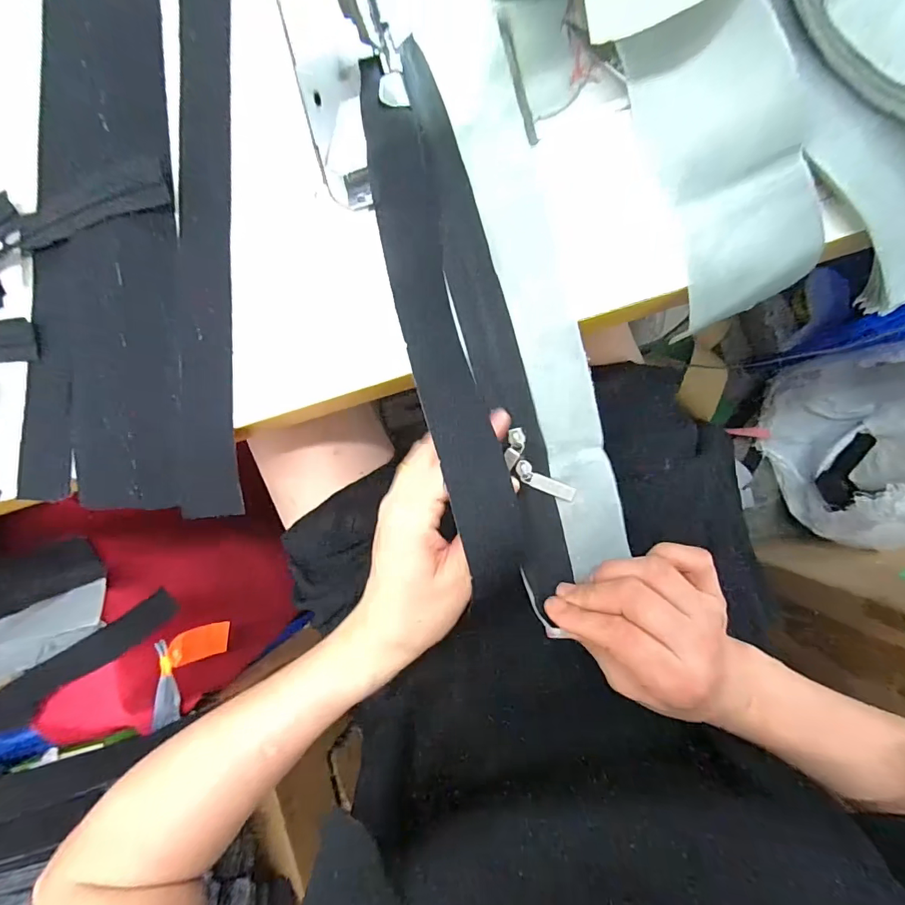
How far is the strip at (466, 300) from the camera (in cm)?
28.2
